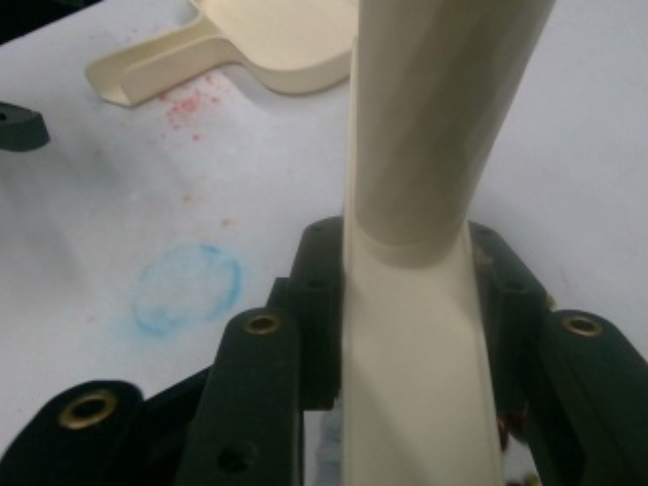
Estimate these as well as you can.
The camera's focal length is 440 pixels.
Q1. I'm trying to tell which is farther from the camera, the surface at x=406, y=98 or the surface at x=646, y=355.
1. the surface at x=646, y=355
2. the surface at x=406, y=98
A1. 1

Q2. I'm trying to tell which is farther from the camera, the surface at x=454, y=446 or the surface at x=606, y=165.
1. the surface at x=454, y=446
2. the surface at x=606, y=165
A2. 2

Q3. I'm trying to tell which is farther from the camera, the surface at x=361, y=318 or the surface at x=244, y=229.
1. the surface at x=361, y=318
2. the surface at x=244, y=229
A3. 2

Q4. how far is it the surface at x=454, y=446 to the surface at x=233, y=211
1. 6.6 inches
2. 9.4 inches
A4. 1

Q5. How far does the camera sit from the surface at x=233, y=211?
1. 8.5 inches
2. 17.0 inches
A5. 1

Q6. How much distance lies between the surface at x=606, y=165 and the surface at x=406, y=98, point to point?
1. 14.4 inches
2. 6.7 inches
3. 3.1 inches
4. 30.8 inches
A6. 2

